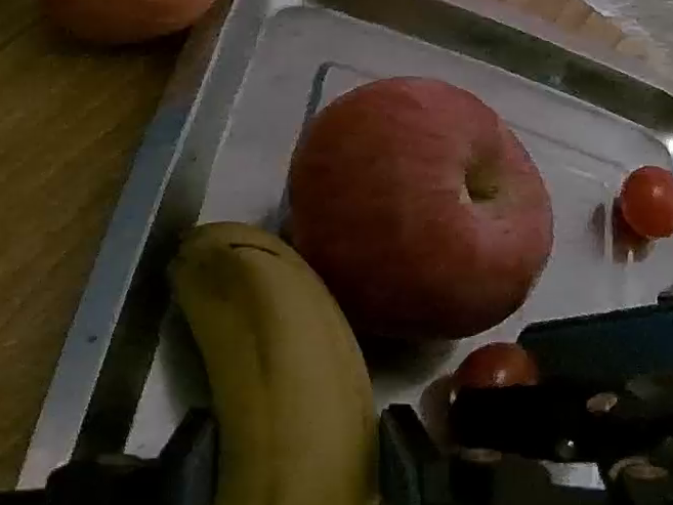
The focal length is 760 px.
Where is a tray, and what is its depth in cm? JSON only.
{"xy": [310, 20], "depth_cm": 25.7}
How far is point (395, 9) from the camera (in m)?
0.262
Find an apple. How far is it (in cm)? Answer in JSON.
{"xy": [419, 205], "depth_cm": 17.0}
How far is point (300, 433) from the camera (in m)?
0.142
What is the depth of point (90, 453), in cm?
17.1
